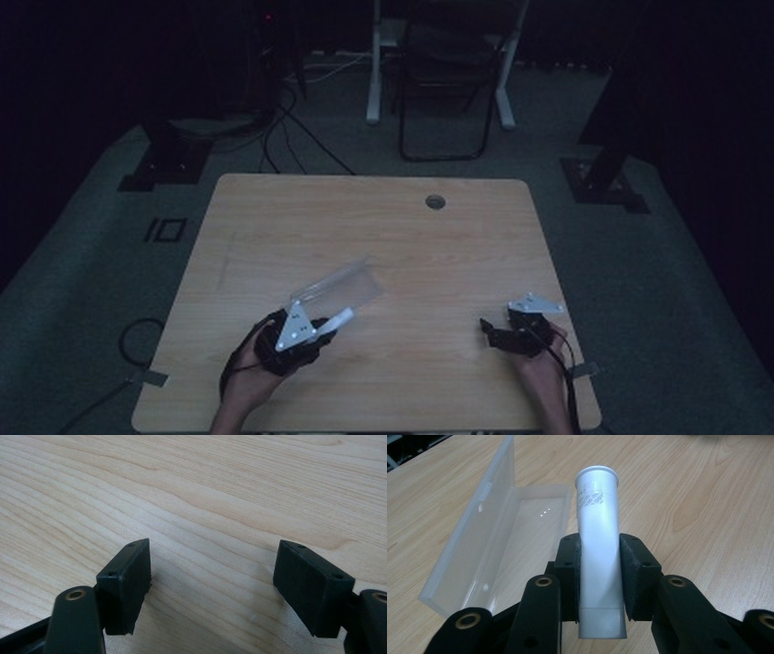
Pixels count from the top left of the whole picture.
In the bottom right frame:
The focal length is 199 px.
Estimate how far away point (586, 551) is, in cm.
9.0
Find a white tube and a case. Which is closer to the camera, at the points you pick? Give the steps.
White tube: pixel (597, 548), depth ≈ 8.8 cm
Case: pixel (524, 526), depth ≈ 23.8 cm
Compare the depths: 8.8 < 23.8
Closer to the camera: white tube
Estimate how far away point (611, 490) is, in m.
0.095
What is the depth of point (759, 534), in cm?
19.1
